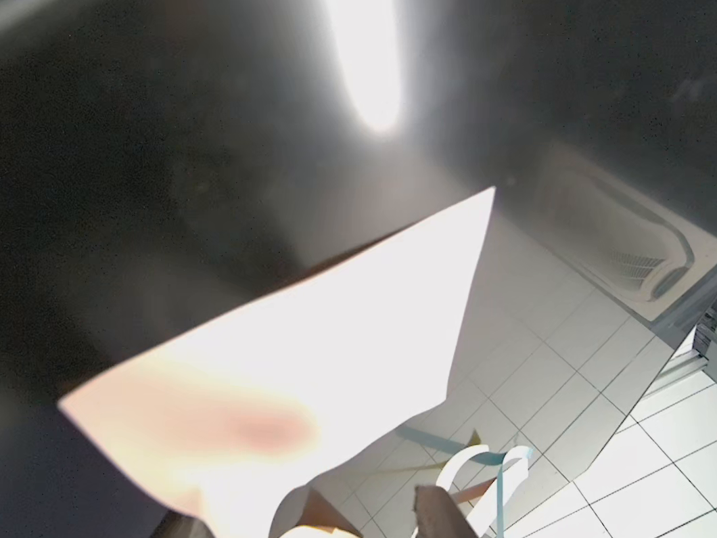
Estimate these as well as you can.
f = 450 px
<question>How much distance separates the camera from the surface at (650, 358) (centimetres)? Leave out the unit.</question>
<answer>28.9</answer>
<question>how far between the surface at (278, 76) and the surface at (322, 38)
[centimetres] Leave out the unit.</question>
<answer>0.7</answer>
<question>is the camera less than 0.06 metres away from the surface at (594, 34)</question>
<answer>No.</answer>
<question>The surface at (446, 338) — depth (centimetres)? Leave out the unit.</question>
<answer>12.5</answer>
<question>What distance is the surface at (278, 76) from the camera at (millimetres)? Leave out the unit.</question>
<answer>54</answer>
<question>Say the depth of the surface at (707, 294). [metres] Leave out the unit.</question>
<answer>0.257</answer>
